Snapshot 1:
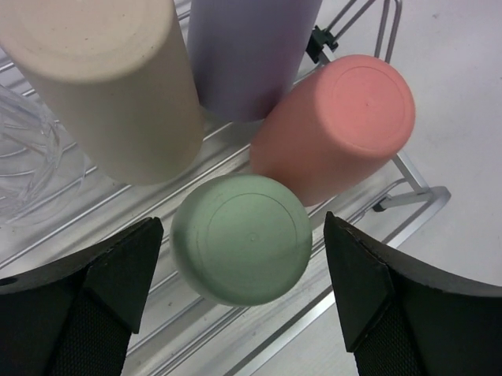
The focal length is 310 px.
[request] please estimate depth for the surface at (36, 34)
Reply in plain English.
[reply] 10.1 cm, roughly.
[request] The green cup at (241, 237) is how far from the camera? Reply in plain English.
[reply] The green cup at (241, 237) sits about 12.3 cm away.
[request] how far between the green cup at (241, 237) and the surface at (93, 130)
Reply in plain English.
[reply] I'd say 8.0 cm.
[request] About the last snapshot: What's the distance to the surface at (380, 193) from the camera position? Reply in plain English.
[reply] Depth: 30.0 cm.
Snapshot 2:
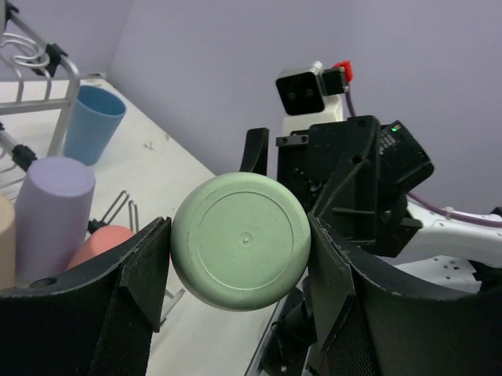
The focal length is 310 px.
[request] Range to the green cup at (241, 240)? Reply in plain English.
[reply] 12.5 cm.
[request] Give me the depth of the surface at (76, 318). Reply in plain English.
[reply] It's roughly 6.4 cm from the lens.
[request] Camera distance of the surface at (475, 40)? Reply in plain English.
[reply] It's 55.5 cm away.
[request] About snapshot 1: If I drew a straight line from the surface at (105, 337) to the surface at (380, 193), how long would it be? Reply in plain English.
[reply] Straight line: 27.0 cm.
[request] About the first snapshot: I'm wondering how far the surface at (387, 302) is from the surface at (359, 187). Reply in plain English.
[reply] Approximately 23.4 cm.
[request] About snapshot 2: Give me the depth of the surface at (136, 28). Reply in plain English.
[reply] That's 79.8 cm.
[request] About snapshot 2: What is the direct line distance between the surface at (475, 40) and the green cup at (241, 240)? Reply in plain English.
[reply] Roughly 66.3 cm in a straight line.
